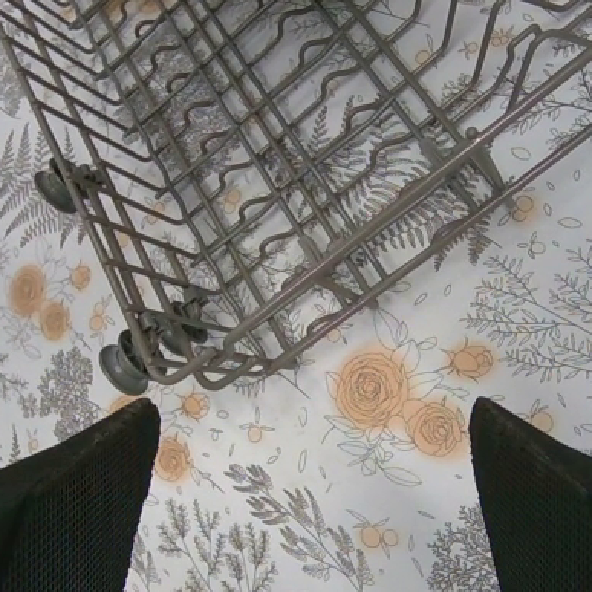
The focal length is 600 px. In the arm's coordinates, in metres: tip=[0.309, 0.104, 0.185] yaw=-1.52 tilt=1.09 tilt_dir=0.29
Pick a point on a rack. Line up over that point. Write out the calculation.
Rack: pixel (280, 155)
Where the gripper would land: (462, 424)
Gap right in the picture ≈ -0.101 m
Gap up in the picture ≈ 0.161 m
Picture right, in the arm's axes = (cos(yaw), sin(yaw)) = (cos(-1.52), sin(-1.52)) = (0.051, -0.999)
Picture up, in the arm's axes = (-sin(yaw), cos(yaw)) = (0.999, 0.051)
Move = gap right × picture right + gap up × picture up = -0.101 × (0.051, -0.999) + 0.161 × (0.999, 0.051) = (0.156, 0.109) m
Target = tip + move = (0.309, 0.104) + (0.156, 0.109) = (0.465, 0.213) m
Distance to move = √(0.156² + 0.109²) = 0.190 m
Lined up before the move (within 0.02 m)? 0.190 ≥ 0.02, so no
